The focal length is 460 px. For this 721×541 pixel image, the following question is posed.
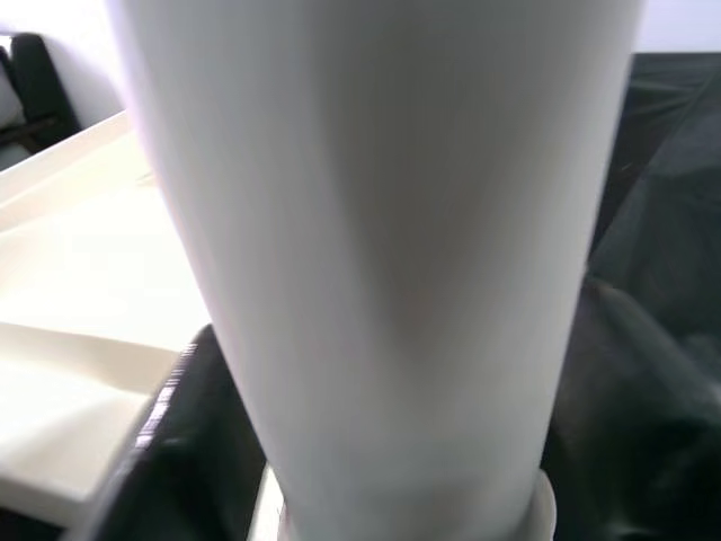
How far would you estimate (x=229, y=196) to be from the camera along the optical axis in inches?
2.02

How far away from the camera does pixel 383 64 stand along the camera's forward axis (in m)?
0.040

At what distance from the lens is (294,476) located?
61mm

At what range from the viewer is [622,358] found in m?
0.061

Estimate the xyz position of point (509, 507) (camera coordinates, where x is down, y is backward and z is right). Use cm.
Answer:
(3.4, -6.2, 2.0)

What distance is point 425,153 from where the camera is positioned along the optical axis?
0.044m

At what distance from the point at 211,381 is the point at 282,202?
2.9cm

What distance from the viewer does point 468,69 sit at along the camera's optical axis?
0.042 meters

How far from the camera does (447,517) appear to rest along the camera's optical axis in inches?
2.30

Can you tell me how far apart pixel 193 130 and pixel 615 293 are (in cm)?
6.6

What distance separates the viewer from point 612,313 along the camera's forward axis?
0.217 ft

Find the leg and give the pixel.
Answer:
(394, 247)

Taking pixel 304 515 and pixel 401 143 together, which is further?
pixel 304 515

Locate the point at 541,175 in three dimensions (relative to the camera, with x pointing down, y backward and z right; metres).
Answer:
(-0.010, -0.050, 0.020)
